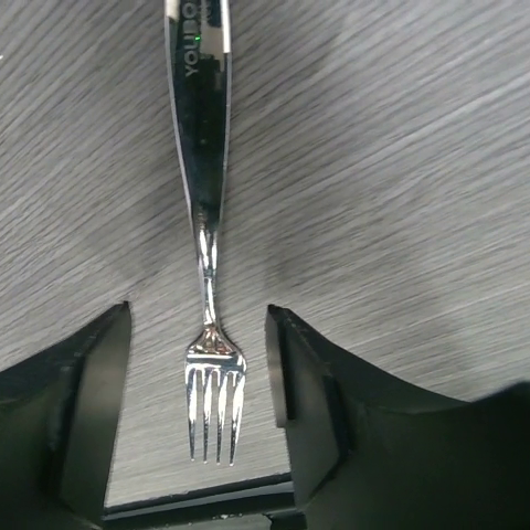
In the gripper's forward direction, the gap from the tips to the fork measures 0.03 m.
